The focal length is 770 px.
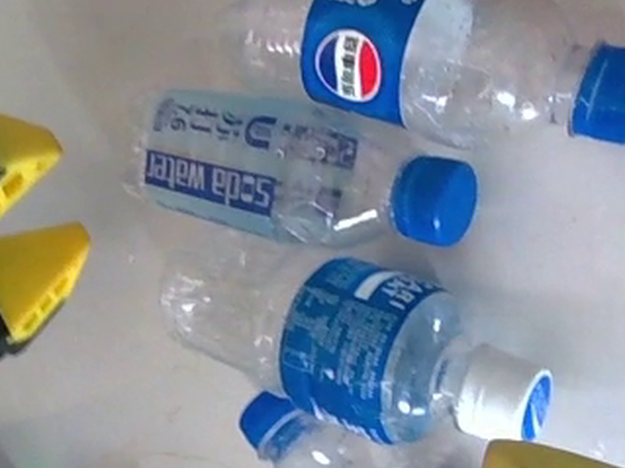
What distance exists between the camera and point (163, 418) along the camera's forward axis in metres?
0.434

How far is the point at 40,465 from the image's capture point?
0.513 metres

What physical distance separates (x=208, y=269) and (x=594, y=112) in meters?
0.163

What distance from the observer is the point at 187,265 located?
0.335m

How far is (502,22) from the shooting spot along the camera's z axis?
10.19 inches

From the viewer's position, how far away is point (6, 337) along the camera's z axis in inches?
13.77

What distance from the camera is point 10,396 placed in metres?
0.531

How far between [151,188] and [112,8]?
151mm

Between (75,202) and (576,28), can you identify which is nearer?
(576,28)

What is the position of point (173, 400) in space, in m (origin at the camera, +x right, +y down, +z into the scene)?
(-0.078, 0.093, 0.427)

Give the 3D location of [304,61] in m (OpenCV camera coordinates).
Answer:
(-0.003, -0.064, 0.286)

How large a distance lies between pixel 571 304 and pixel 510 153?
60 mm

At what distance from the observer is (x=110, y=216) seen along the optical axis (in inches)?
17.67

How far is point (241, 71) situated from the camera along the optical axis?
31.1 cm

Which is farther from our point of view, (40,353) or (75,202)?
(40,353)

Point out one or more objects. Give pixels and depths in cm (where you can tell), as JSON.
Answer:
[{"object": "white-capped bottle", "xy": [351, 339], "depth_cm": 27.9}, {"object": "soda water bottle", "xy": [273, 177]}, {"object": "Pepsi bottle", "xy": [430, 55], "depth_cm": 26.1}]

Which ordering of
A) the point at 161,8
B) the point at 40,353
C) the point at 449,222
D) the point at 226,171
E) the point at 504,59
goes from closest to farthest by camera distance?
1. the point at 504,59
2. the point at 449,222
3. the point at 226,171
4. the point at 161,8
5. the point at 40,353

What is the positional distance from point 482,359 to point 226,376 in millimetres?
165
